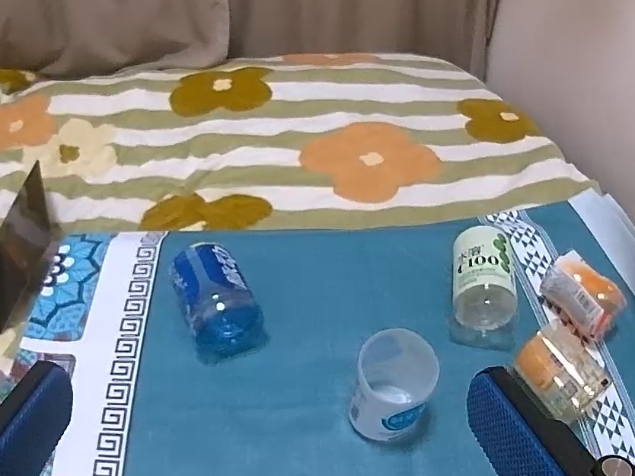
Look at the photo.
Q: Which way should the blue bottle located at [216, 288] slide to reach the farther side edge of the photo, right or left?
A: right
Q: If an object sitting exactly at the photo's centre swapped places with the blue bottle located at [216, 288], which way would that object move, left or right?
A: left
